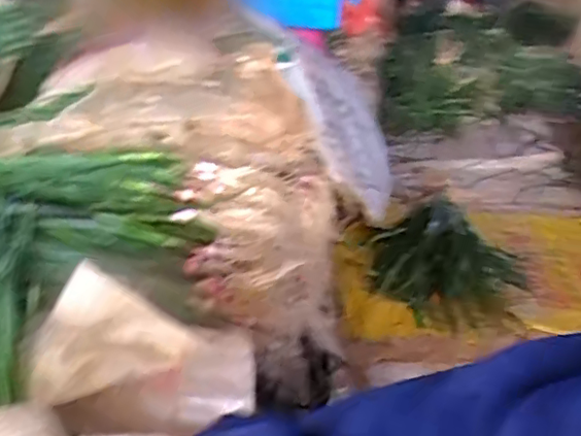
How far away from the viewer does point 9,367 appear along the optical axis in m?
0.522

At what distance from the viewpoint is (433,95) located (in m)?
2.308

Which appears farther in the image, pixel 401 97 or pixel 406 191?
pixel 401 97

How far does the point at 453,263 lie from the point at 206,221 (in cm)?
62.0

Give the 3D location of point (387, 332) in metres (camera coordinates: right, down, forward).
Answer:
(0.179, 0.210, 1.115)

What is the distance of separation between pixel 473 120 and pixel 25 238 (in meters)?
1.871

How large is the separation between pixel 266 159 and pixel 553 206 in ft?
3.480

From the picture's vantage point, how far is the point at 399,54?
234.5 cm

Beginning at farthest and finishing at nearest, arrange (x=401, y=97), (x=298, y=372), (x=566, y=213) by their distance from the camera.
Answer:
(x=401, y=97) → (x=566, y=213) → (x=298, y=372)

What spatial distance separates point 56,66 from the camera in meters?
1.467

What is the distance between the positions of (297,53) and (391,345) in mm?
546

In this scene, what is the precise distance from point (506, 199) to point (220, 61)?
1.021 metres

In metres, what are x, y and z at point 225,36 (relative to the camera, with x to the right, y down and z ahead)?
(-0.119, -0.329, 1.106)

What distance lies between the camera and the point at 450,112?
2280 millimetres

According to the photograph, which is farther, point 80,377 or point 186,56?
point 186,56

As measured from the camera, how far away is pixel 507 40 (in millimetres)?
2719

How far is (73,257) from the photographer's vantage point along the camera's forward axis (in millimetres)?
693

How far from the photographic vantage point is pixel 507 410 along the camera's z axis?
0.288 meters

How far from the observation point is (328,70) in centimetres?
116.6

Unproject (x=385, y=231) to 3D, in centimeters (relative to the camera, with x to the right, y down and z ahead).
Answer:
(21.8, 3.1, 139.0)

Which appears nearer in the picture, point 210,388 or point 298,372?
point 210,388

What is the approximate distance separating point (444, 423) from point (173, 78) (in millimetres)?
944

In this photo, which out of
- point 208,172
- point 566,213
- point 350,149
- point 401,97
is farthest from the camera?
point 401,97
